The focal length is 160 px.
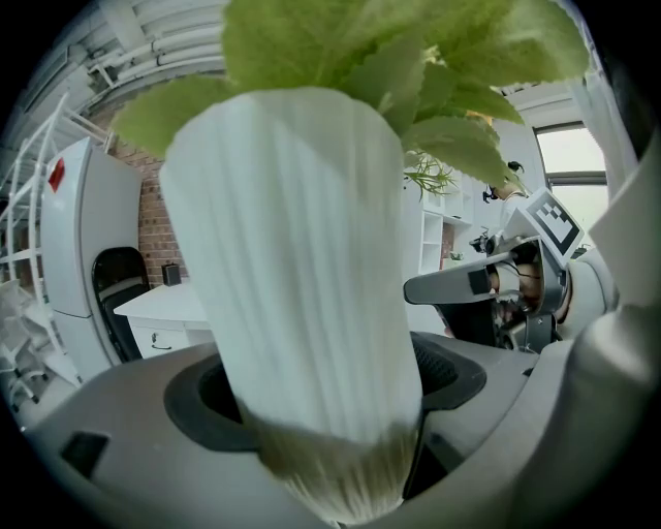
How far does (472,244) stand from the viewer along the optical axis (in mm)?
1066

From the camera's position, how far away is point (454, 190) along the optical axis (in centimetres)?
132.4

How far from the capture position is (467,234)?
154.6 cm

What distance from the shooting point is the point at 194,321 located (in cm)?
43.3

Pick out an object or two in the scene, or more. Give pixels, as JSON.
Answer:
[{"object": "vase", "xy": [301, 259]}]

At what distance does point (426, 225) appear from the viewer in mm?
1256

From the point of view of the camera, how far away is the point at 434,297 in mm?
127

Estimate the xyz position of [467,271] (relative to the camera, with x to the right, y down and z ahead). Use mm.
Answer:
(111, 7, 106)

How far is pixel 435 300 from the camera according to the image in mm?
126

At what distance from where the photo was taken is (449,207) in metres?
1.332

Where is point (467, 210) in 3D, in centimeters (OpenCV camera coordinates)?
(158.2, -61.8, 144.8)
